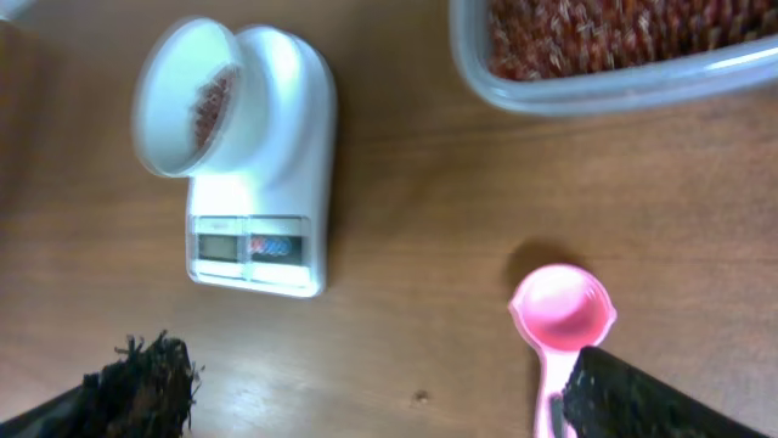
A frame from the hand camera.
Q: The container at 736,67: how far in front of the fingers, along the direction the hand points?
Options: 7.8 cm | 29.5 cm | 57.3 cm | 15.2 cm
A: 7.8 cm
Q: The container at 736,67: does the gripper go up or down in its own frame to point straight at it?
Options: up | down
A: up
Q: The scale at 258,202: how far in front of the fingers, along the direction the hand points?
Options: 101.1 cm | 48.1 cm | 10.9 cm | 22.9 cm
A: 22.9 cm
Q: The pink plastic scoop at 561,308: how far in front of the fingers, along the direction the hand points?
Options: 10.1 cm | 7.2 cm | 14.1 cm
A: 10.1 cm
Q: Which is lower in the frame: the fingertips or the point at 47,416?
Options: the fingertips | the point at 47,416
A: the point at 47,416
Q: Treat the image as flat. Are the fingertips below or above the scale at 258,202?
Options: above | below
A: below
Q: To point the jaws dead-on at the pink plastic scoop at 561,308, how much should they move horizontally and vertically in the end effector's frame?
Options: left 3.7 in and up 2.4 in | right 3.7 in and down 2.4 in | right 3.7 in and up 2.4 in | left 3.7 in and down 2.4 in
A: right 3.7 in and down 2.4 in
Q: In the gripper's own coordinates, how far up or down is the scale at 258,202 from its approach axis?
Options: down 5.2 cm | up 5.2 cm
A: down 5.2 cm
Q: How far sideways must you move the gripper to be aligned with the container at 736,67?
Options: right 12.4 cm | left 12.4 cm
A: right 12.4 cm
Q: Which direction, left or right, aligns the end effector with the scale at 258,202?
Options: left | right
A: left
